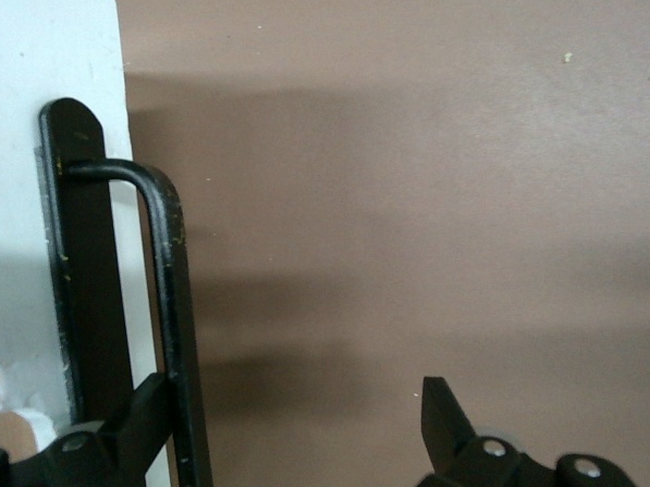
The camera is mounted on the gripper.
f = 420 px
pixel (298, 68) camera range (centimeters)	28
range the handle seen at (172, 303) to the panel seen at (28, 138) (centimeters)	8
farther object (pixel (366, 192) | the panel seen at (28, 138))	pixel (366, 192)
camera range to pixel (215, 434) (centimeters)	31
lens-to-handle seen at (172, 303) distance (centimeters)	14
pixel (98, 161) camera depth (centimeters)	15
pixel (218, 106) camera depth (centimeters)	29
